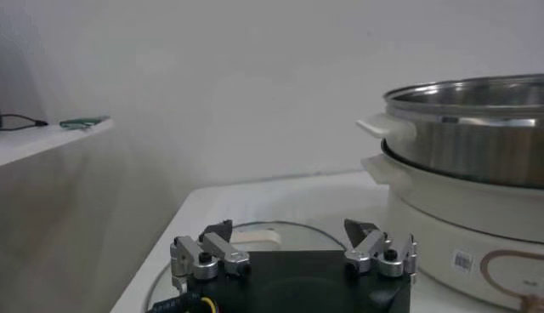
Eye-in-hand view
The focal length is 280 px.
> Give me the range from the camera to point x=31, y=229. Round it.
78 centimetres.
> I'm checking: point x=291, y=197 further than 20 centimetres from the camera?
Yes.
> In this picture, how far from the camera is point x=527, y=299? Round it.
Approximately 27 centimetres.
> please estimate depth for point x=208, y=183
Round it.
73 centimetres or so.
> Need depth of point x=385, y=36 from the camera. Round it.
Depth: 61 centimetres.
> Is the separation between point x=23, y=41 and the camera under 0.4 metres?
No.
